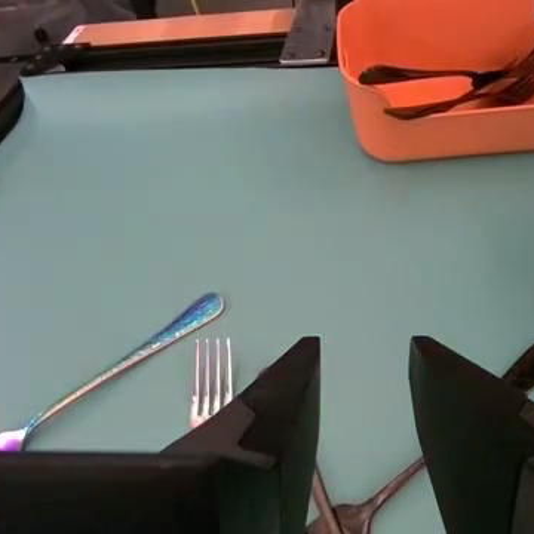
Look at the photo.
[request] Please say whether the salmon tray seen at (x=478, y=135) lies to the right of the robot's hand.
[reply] yep
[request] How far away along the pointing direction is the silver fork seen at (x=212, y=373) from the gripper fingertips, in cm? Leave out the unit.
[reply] 15.4
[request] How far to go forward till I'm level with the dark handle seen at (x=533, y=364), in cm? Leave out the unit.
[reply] 13.8
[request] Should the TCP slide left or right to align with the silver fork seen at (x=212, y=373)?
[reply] left
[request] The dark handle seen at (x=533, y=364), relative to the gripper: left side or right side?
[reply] right
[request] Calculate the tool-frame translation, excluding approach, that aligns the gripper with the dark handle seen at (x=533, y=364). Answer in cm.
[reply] right: 11.0, down: 8.5
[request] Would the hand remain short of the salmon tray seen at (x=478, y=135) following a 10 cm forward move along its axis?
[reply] yep
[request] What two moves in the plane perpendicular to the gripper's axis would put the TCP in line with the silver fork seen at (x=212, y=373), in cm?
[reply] left: 7.4, down: 10.1
